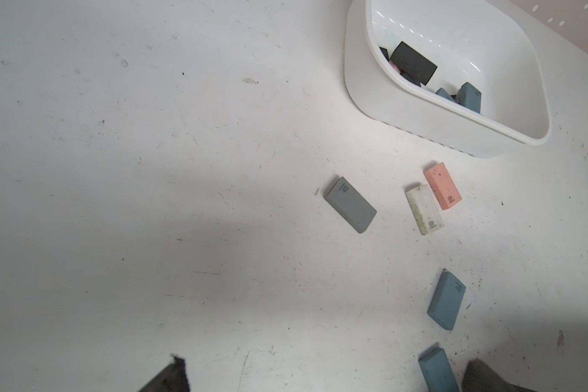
In standard pixel coordinates, does the grey eraser near (344, 199) have a smaller x-coordinate than the pink eraser near (438, 176)?
yes
Which direction word would guide someone correctly about where the blue eraser near (446, 301) is relative to the grey eraser near (344, 199), left or right?
right
Which way should the blue eraser near (446, 301) slide to reach the farther side edge of the photo, left or right?
left
